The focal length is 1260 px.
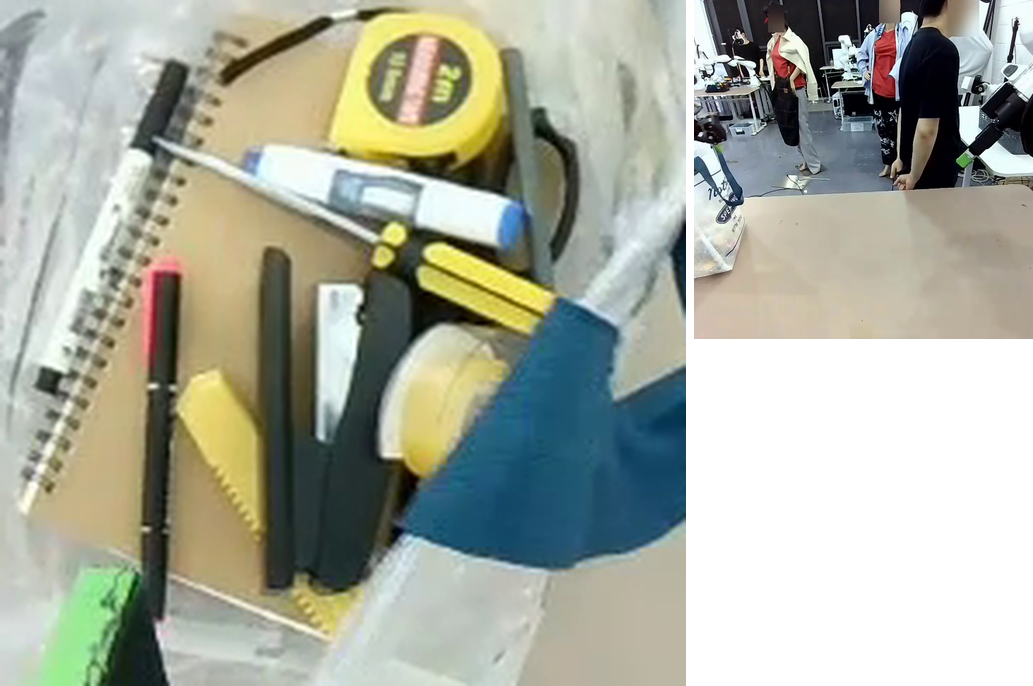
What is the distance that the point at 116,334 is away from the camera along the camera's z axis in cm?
46.9

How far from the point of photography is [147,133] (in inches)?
18.84

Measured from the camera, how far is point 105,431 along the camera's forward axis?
18.36 inches

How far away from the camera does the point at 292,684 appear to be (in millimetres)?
456

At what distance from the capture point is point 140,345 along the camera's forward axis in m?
0.467

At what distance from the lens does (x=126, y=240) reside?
0.475 metres

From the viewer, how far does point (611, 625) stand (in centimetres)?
45.4

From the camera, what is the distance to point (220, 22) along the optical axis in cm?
48.2

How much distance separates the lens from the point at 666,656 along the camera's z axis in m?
0.450
